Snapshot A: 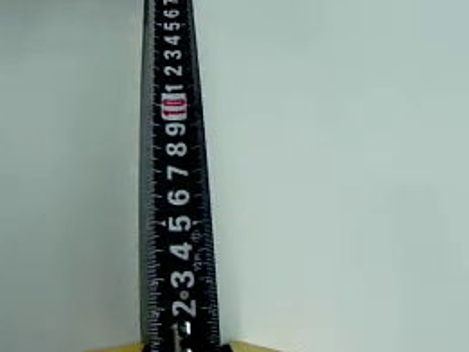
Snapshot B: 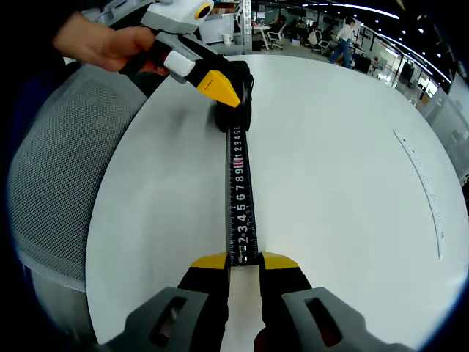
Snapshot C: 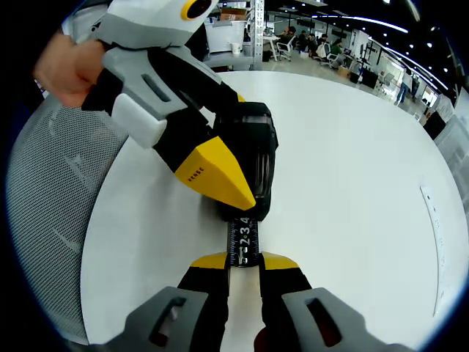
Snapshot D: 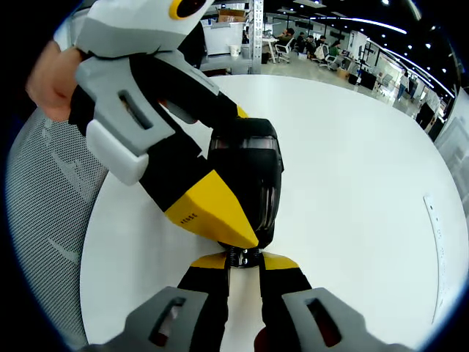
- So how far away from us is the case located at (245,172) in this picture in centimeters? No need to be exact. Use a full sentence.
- Along the camera's viewing axis, the case located at (245,172) is 8 centimetres out.
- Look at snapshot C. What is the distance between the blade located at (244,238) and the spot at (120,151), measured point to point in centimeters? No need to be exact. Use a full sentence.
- The estimated distance from the spot at (120,151) to the blade located at (244,238) is 26 centimetres.
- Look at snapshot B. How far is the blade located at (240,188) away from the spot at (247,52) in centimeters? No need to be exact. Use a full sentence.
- Measured point to point, the blade located at (240,188) and the spot at (247,52) are 104 centimetres apart.
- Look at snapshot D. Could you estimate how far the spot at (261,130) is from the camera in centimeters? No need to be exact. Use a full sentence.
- From where the picture was taken, the spot at (261,130) is about 9 centimetres away.
